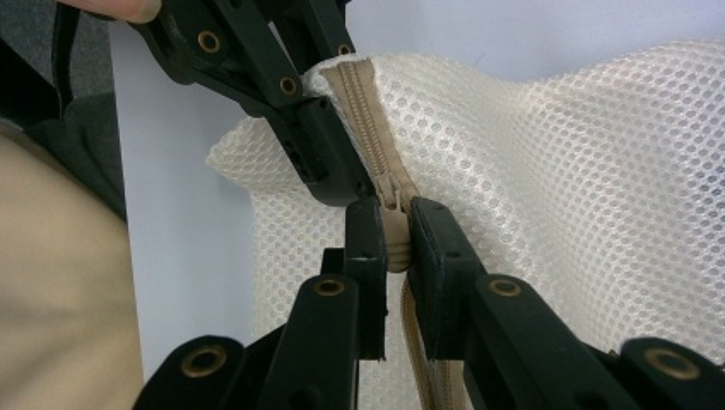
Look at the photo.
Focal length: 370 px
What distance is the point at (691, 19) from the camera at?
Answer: The camera is 17.2 centimetres from the point at (691, 19).
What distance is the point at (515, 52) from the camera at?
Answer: The camera is 17.1 centimetres from the point at (515, 52).
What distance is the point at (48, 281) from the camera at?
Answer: The camera is 19.1 centimetres from the point at (48, 281).
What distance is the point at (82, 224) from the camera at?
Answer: The camera is 21.0 centimetres from the point at (82, 224).
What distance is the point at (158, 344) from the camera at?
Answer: The camera is 14.9 centimetres from the point at (158, 344).
